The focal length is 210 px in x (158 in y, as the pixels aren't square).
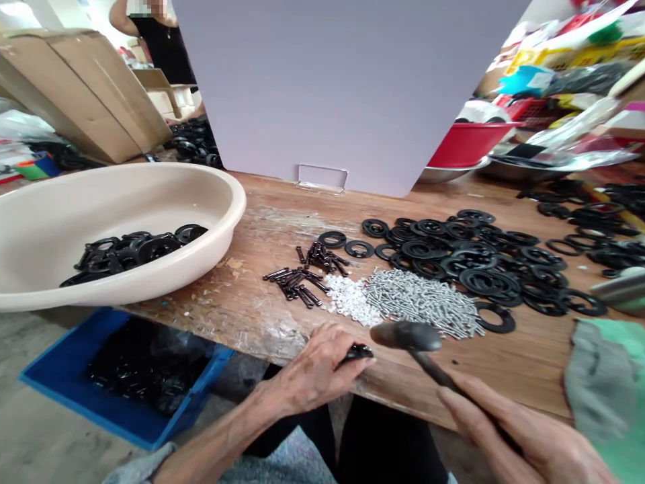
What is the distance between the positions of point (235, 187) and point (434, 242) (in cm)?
40.5

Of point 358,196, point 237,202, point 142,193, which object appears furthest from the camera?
point 358,196

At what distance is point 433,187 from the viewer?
0.70 m

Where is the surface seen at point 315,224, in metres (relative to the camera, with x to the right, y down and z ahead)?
(-0.022, -0.056, 0.501)

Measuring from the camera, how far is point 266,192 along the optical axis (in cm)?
59.7

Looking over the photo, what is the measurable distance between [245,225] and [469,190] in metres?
0.69

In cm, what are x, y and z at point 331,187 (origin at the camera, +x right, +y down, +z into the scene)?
(1.9, -22.3, 65.8)

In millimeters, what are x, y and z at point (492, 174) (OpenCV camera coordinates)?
(548, -300, 817)

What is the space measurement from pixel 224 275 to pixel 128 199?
306mm

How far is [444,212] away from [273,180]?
1.635 feet

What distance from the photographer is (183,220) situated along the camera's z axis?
0.42 metres

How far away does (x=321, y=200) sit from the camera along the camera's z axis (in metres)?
0.59

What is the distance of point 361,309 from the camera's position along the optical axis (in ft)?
1.13

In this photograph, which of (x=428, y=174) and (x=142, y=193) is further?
(x=428, y=174)

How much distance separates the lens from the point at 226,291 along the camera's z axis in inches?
13.14

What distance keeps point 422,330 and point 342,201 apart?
1.560ft

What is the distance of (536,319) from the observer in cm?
39.3

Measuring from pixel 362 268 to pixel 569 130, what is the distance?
42.48 inches

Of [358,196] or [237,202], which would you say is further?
[358,196]

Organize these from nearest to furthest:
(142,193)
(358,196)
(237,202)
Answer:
1. (237,202)
2. (142,193)
3. (358,196)

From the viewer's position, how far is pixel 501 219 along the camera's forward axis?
2.052 feet

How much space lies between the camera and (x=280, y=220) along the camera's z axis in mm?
497
